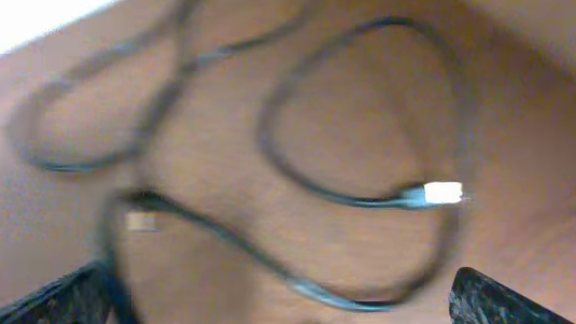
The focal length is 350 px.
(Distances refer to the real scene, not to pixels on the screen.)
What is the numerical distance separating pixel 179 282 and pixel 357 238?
0.117 meters

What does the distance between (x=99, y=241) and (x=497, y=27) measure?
0.364 metres

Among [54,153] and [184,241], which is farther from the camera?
[54,153]

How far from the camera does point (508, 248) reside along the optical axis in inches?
8.44

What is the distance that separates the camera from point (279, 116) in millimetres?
276

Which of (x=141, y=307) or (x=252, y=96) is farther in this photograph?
(x=252, y=96)

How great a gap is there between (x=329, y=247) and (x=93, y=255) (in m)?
0.159

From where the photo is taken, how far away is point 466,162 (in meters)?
0.245

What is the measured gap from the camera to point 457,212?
0.747ft

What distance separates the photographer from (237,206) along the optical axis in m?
0.242

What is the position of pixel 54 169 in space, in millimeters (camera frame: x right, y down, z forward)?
(-183, 6, 269)

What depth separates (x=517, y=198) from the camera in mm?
229

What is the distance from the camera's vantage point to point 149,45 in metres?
0.326

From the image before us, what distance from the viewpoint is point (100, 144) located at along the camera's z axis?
27.6 cm

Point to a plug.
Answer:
(439, 195)

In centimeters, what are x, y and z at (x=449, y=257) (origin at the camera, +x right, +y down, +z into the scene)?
(9.9, 5.9, 21.5)

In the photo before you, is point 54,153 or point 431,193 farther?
point 54,153

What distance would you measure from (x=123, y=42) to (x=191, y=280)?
9.48 inches
